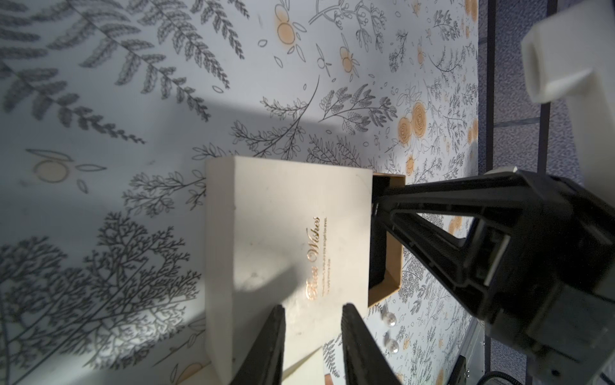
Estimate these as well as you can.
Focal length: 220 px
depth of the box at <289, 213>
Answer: The box at <289, 213> sits about 0.096 metres away.
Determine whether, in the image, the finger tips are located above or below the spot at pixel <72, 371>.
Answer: In the image, the finger tips are above the spot at pixel <72, 371>.
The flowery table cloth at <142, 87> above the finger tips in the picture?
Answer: Yes.
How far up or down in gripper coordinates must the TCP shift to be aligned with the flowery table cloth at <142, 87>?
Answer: Go 0.084 metres up.
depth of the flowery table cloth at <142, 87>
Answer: The flowery table cloth sits about 0.089 metres away.
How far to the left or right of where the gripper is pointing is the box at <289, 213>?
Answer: For the box at <289, 213>: 0.009 metres left.
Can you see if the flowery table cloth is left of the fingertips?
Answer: yes
